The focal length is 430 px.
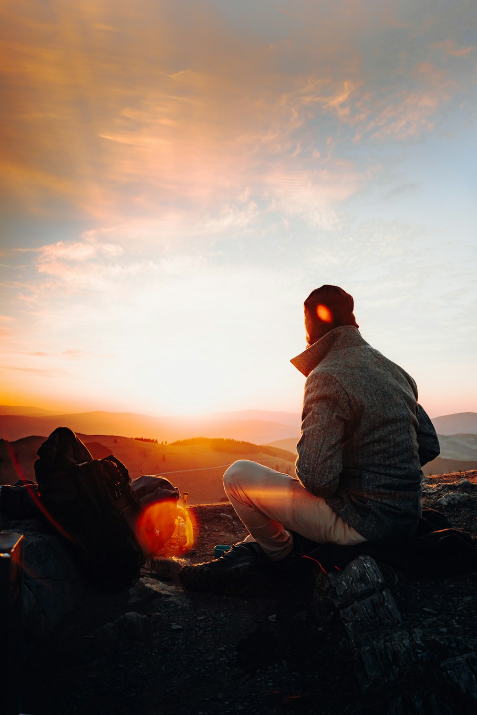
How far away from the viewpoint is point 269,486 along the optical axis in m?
3.46

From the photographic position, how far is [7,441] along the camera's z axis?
1859cm

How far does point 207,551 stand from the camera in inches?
214

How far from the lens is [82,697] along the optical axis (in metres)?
2.62

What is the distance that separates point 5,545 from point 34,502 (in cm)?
308

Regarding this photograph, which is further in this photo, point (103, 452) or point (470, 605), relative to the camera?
point (103, 452)

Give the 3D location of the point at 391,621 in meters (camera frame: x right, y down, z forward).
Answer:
(0.97, 1.68, 2.74)

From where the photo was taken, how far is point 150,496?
529cm

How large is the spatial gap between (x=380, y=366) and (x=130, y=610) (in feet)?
9.28

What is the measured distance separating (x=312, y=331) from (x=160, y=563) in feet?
9.30

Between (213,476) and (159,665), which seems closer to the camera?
(159,665)

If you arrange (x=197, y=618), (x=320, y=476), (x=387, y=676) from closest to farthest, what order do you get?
(x=387, y=676)
(x=320, y=476)
(x=197, y=618)

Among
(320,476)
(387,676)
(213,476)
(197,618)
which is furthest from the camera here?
(213,476)

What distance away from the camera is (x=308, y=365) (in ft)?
11.4

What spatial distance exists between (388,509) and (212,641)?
1.64m

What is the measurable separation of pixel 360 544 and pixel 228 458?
20680mm

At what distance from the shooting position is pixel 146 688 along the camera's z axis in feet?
8.94

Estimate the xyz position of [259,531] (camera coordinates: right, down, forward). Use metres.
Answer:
(0.18, 1.47, 3.64)

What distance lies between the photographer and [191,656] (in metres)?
3.07

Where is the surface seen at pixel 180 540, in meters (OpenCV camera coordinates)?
(-0.72, 2.27, 5.36)

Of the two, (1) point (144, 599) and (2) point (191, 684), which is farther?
(1) point (144, 599)

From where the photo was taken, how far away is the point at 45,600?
10.9 ft

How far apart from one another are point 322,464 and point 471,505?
122 inches
